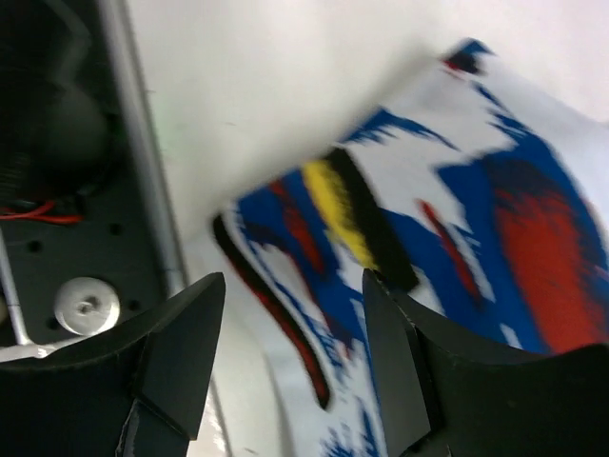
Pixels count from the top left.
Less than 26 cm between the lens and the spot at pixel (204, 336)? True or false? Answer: true
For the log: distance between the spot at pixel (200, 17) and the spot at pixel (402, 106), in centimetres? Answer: It comes to 11.5 cm.
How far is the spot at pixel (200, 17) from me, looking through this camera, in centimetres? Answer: That's 19.5 cm.
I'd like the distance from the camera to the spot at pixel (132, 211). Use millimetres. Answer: Roughly 187 mm.
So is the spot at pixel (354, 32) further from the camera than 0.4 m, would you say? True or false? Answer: false
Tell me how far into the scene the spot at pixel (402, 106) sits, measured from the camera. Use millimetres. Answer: Approximately 196 mm.
